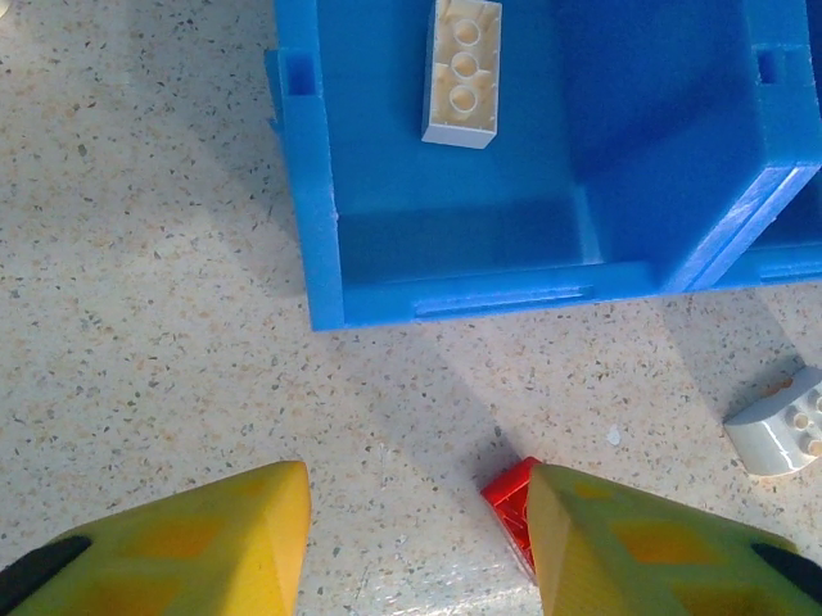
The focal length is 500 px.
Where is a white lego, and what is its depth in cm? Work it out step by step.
Pixel: (466, 26)
Edge pixels: (427, 71), (498, 75)
Size in pixels = √((498 - 427)² + (75 - 71)²) = 71 px
True size ≈ 3.3 cm
Distance = focal length · true size / size in pixels = 500 · 3.3 / 71 = 23.2 cm
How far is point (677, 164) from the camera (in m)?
0.186
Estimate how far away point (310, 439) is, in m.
0.232
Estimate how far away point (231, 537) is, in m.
0.064
